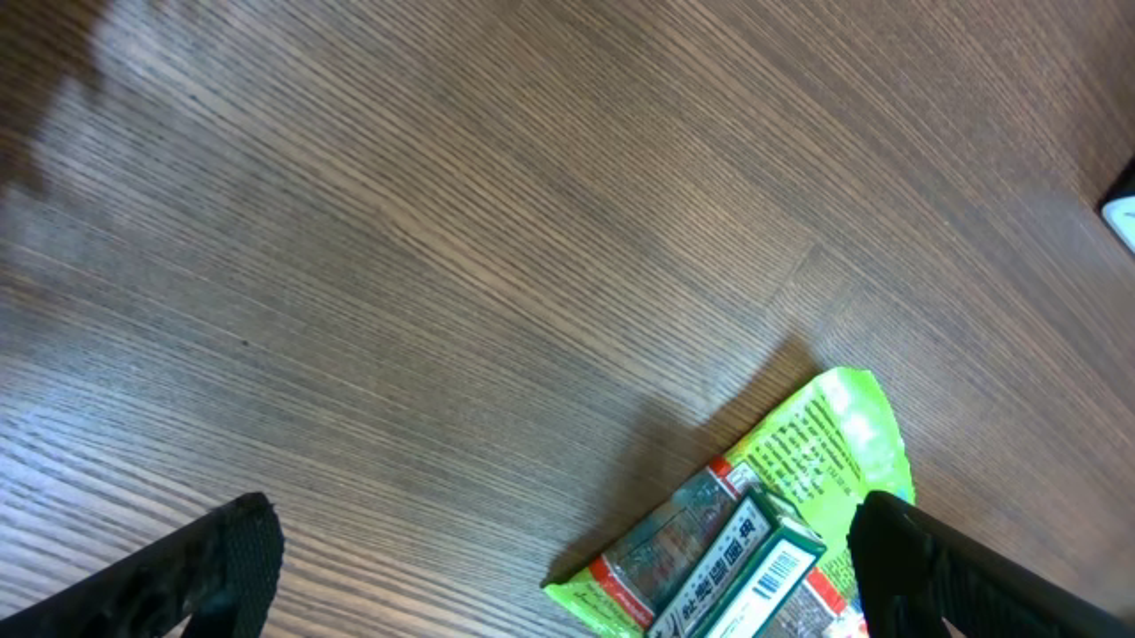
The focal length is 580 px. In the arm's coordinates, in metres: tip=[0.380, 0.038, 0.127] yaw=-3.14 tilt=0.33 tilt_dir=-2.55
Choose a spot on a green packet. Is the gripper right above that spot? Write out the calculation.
Green packet: at (821, 451)
Where the gripper would land: (468, 311)
Offset right in the picture ~ 0.160 m
Offset up in the picture ~ -0.073 m
Picture right, in the arm's axes = (cos(yaw), sin(yaw)) = (cos(-3.14), sin(-3.14)) = (-1.000, -0.002)
Picture up, in the arm's axes = (-sin(yaw), cos(yaw)) = (0.002, -1.000)
Move = offset right * picture right + offset up * picture up = 0.160 * (-1.000, -0.002) + (-0.073) * (0.002, -1.000) = (-0.160, 0.073) m
Target = tip + move = (0.380, 0.038) + (-0.160, 0.073) = (0.220, 0.111) m
Distance to move = sqrt((-0.160)**2 + 0.073**2) = 0.176 m
Lined up (within 0.02 m)? 0.176 >= 0.02, so no
